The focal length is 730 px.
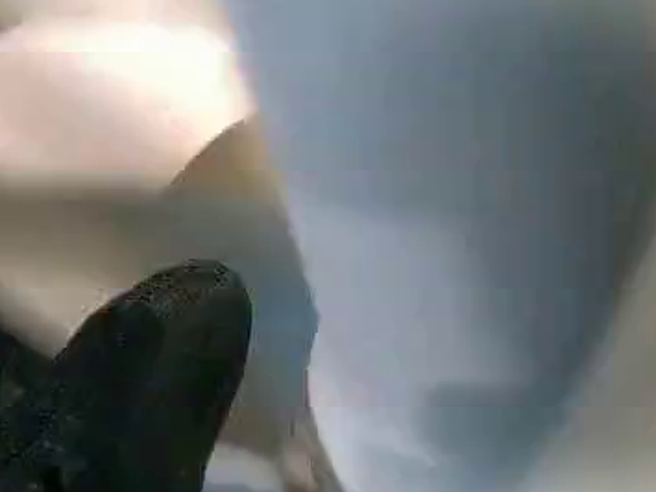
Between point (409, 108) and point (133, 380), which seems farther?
point (133, 380)

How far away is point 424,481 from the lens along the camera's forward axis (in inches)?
3.14

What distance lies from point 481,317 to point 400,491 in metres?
0.03

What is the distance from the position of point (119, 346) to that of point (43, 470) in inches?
0.64

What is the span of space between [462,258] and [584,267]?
0.033 ft

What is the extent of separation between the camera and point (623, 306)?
63mm

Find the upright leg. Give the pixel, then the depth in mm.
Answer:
(501,158), 53 mm

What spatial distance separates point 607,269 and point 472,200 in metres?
0.01

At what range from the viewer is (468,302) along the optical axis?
6.3cm

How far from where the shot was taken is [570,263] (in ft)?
0.19

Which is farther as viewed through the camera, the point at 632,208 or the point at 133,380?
the point at 133,380

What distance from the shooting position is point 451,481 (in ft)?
0.26

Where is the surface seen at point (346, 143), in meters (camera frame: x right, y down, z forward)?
(0.002, -0.008, 0.058)

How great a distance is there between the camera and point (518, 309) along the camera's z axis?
0.205 ft

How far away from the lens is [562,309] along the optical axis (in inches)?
2.44

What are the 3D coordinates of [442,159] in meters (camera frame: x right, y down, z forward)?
(0.009, -0.006, 0.055)

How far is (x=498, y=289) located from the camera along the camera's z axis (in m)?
0.06
